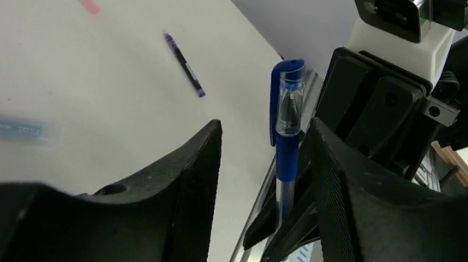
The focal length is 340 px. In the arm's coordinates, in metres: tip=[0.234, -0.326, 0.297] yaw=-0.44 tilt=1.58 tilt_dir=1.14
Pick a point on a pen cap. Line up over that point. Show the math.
Pen cap: pixel (286, 101)
Where the gripper would land: (263, 125)
Offset right in the picture ≈ -0.006 m (measured parallel to the ground, though from here the point appears right of the landing spot)
Offset up in the picture ≈ -0.002 m
Picture right, in the arm's axes = (cos(yaw), sin(yaw)) = (cos(-0.44), sin(-0.44)) = (0.905, -0.426)
Picture up, in the arm's axes = (-sin(yaw), cos(yaw)) = (0.426, 0.905)
Move = offset right × picture right + offset up × picture up = -0.006 × (0.905, -0.426) + (-0.002) × (0.426, 0.905) = (-0.006, 0.001) m
New position = tip + move = (0.234, -0.326) + (-0.006, 0.001) = (0.228, -0.325) m
Length of the move = √((-0.006)² + 0.001²) = 0.006 m
Lined up before the move (within 0.02 m)? 0.006 < 0.02, so yes
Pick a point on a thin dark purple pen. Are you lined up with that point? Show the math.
Thin dark purple pen: pixel (185, 64)
Where the gripper would land: (263, 125)
Offset right in the picture ≈ 0.075 m (measured parallel to the ground, though from here the point appears left of the landing spot)
Offset up in the picture ≈ 0.281 m
Picture right, in the arm's axes = (cos(yaw), sin(yaw)) = (cos(-0.44), sin(-0.44)) = (0.905, -0.426)
Picture up, in the arm's axes = (-sin(yaw), cos(yaw)) = (0.426, 0.905)
Move = offset right × picture right + offset up × picture up = 0.075 × (0.905, -0.426) + 0.281 × (0.426, 0.905) = (0.188, 0.222) m
New position = tip + move = (0.234, -0.326) + (0.188, 0.222) = (0.422, -0.104) m
Length of the move = √(0.188² + 0.222²) = 0.291 m
Lined up (within 0.02 m)? 0.291 ≥ 0.02, so no
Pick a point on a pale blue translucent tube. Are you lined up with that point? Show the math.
Pale blue translucent tube: pixel (17, 129)
Where the gripper would land: (263, 125)
Offset right in the picture ≈ -0.081 m
Offset up in the picture ≈ 0.093 m
Picture right, in the arm's axes = (cos(yaw), sin(yaw)) = (cos(-0.44), sin(-0.44)) = (0.905, -0.426)
Picture up, in the arm's axes = (-sin(yaw), cos(yaw)) = (0.426, 0.905)
Move = offset right × picture right + offset up × picture up = -0.081 × (0.905, -0.426) + 0.093 × (0.426, 0.905) = (-0.034, 0.119) m
New position = tip + move = (0.234, -0.326) + (-0.034, 0.119) = (0.200, -0.207) m
Length of the move = √((-0.034)² + 0.119²) = 0.124 m
Lined up (within 0.02 m)? 0.124 ≥ 0.02, so no
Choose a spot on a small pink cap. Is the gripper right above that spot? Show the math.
Small pink cap: pixel (87, 2)
Where the gripper would land: (263, 125)
Offset right in the picture ≈ -0.083 m
Offset up in the picture ≈ 0.298 m
Picture right, in the arm's axes = (cos(yaw), sin(yaw)) = (cos(-0.44), sin(-0.44)) = (0.905, -0.426)
Picture up, in the arm's axes = (-sin(yaw), cos(yaw)) = (0.426, 0.905)
Move = offset right × picture right + offset up × picture up = -0.083 × (0.905, -0.426) + 0.298 × (0.426, 0.905) = (0.052, 0.305) m
New position = tip + move = (0.234, -0.326) + (0.052, 0.305) = (0.286, -0.021) m
Length of the move = √(0.052² + 0.305²) = 0.309 m
Lined up (within 0.02 m)? 0.309 ≥ 0.02, so no
